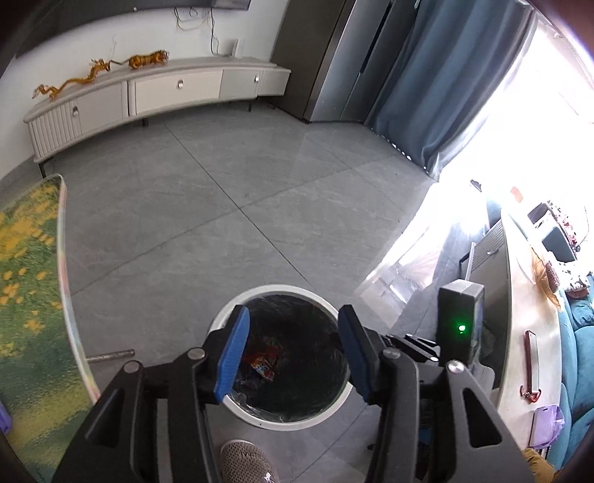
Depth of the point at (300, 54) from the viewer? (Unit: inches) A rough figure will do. Its depth is about 49 in.
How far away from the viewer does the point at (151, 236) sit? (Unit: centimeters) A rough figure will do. 67 cm.
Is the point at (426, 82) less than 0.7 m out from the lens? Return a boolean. False
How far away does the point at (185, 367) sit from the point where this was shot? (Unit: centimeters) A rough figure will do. Depth: 7 cm.
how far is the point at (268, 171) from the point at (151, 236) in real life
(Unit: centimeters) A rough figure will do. Roughly 63 cm.
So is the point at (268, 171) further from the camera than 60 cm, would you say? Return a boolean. True
